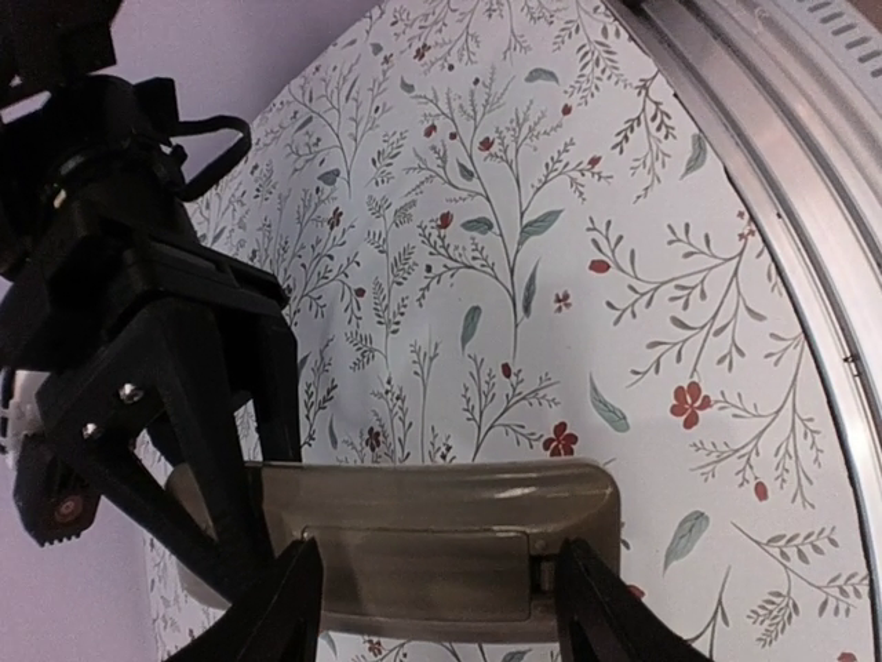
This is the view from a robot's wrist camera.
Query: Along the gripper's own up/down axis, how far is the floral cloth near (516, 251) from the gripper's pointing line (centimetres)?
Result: up: 1.7 cm
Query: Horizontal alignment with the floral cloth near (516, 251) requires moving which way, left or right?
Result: right
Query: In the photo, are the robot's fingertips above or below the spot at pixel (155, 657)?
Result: above
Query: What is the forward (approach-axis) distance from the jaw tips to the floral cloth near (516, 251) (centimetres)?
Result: 18.4 cm
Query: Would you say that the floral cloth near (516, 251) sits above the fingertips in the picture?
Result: yes
